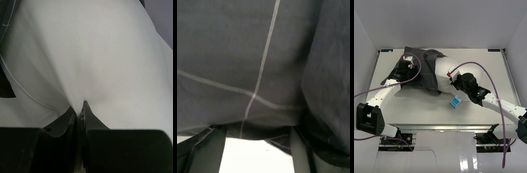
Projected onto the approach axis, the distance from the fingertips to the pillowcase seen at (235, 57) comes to 19mm.
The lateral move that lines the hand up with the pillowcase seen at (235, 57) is 14mm left.
